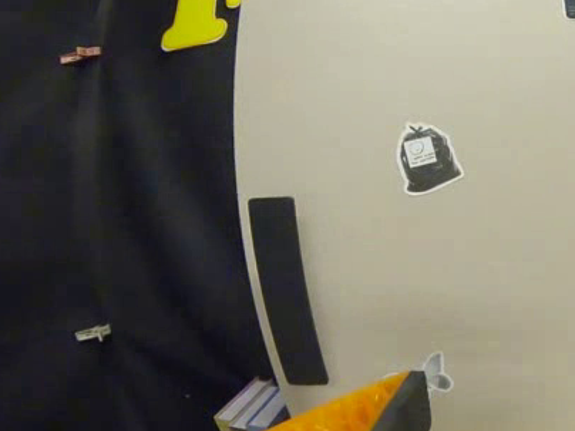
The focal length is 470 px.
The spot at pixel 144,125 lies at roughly 38.6 inches from the camera.
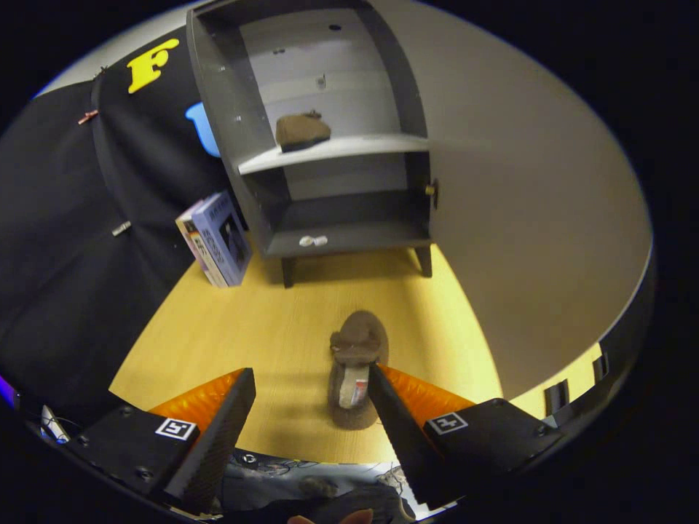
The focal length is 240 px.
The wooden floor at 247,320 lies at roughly 19.0 inches from the camera.
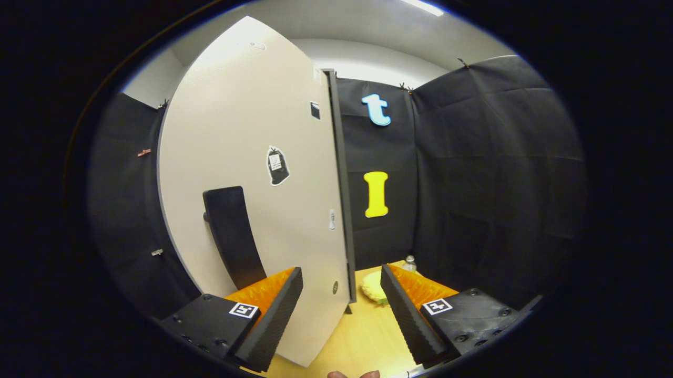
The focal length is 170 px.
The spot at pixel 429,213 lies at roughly 34.3 inches from the camera.
